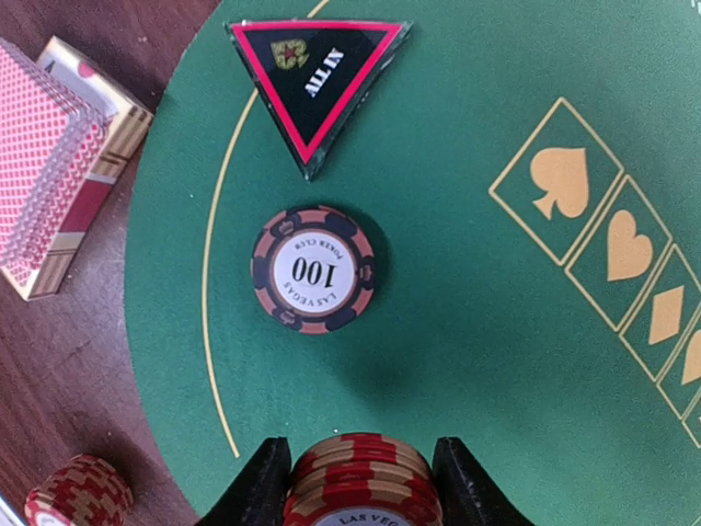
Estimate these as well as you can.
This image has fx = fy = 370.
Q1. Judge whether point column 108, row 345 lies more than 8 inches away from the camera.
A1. no

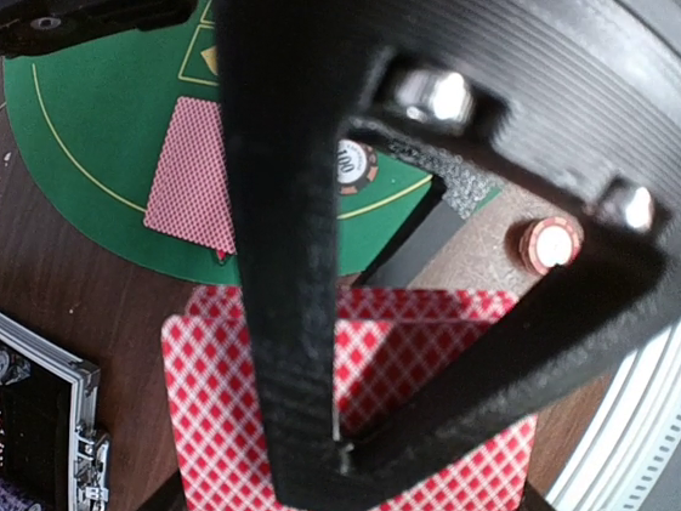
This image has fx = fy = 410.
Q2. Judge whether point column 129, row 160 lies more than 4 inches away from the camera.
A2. yes

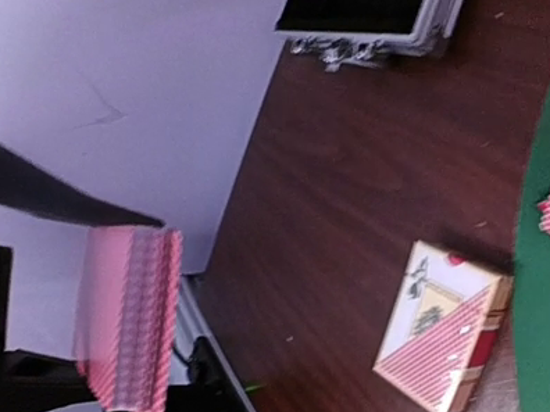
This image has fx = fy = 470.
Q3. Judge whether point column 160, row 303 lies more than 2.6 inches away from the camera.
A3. yes

